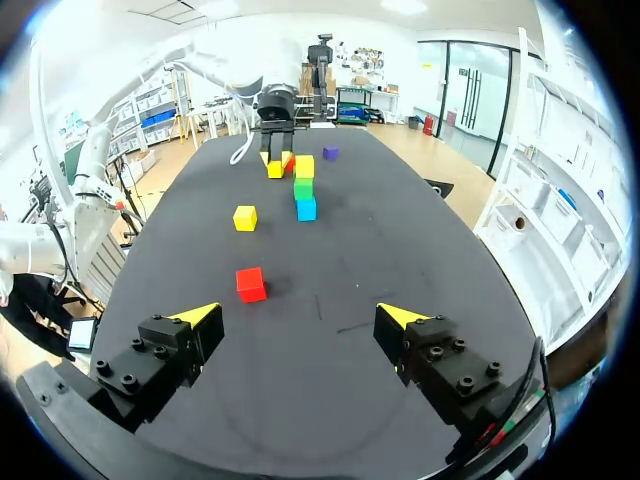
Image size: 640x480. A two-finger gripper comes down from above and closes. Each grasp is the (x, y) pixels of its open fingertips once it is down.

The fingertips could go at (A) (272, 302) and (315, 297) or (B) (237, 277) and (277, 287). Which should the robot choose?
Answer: B

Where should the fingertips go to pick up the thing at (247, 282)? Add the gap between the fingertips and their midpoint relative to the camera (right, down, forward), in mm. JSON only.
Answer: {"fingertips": [[233, 292], [273, 285]], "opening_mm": 52, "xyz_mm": [-66, 71, 252]}

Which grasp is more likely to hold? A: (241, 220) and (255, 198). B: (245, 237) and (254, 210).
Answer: B

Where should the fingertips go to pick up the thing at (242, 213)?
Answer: [[232, 222], [261, 223]]

